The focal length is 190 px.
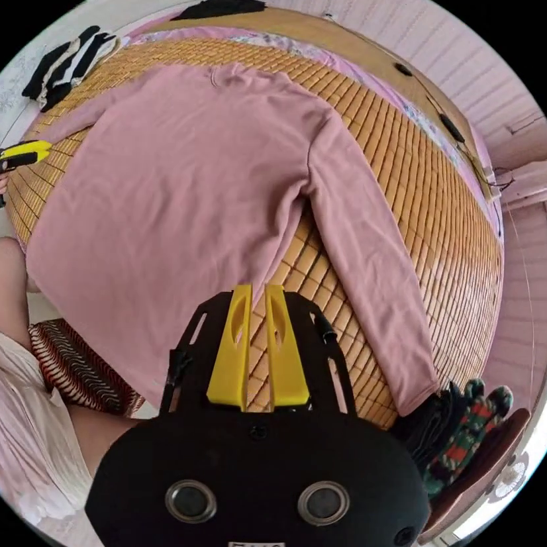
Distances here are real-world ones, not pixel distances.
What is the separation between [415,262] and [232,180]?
1.216 ft

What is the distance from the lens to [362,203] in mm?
296

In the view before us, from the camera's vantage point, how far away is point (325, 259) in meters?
0.279

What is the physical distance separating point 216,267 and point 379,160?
38.9cm

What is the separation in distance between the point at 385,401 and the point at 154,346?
0.436 meters

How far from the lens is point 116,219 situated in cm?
22.4

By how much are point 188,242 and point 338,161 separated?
0.963 ft

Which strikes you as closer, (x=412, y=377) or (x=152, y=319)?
(x=152, y=319)

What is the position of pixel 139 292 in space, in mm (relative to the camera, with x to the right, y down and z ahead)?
(-194, 25, 225)

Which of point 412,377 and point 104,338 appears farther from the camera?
point 412,377

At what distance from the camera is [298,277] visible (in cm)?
27.1

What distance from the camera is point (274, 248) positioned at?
261mm

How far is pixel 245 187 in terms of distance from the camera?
264mm

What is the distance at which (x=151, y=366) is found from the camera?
21.9 cm

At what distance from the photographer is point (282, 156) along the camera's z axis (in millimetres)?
272

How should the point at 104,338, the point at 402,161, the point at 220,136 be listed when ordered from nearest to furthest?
the point at 104,338
the point at 220,136
the point at 402,161

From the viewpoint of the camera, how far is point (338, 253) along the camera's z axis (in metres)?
0.271

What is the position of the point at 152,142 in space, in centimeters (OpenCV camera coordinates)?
(-21.6, -24.8, 24.9)

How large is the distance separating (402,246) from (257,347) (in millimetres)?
312

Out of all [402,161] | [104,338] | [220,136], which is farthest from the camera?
[402,161]

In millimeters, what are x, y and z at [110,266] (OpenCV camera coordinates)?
(-248, -15, 218)

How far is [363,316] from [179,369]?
11.11 inches
